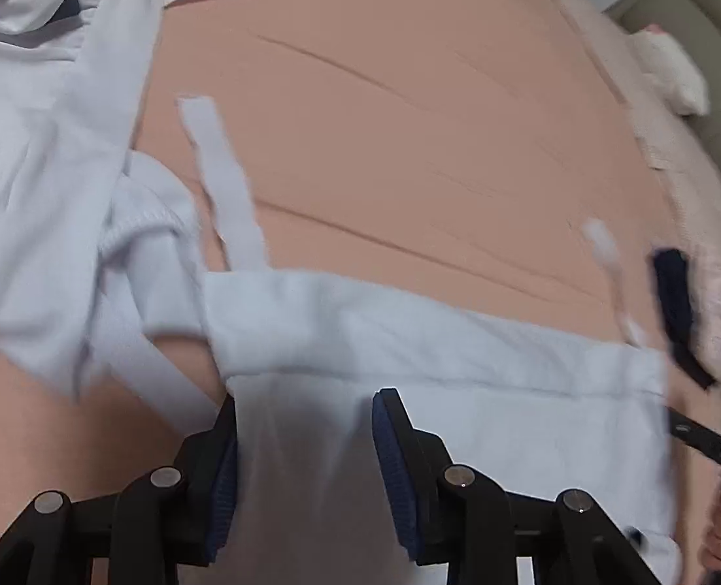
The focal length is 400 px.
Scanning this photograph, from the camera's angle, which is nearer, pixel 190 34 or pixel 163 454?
pixel 163 454

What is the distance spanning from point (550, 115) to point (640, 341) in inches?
9.31

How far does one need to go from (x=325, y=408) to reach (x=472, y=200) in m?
0.155

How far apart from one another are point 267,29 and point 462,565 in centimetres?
25.9

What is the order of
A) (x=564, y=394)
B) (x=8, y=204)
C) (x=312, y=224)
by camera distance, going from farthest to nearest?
(x=564, y=394), (x=312, y=224), (x=8, y=204)

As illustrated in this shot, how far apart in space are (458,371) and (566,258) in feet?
0.499

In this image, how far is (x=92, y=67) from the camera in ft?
0.427

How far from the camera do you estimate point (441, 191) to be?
0.218m

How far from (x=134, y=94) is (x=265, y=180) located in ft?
0.245

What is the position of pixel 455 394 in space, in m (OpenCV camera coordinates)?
(0.043, 0.046, 0.174)

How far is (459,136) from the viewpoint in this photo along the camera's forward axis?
0.811 feet

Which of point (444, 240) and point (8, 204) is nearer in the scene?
point (8, 204)

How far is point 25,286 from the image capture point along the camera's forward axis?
9.5cm

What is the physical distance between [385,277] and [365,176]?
53mm

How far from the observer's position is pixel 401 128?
8.65 inches

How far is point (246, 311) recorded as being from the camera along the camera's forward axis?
0.141m

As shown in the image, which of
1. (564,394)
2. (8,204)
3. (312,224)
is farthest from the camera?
(564,394)

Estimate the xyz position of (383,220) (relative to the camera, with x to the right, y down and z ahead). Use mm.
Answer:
(11, -34, 189)

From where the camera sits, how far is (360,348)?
155 mm

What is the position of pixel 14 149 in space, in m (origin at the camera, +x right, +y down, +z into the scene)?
(-0.126, -0.055, 0.100)

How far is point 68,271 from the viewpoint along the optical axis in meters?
0.104

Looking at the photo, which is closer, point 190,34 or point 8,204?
point 8,204

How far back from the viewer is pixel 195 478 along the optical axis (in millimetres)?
74
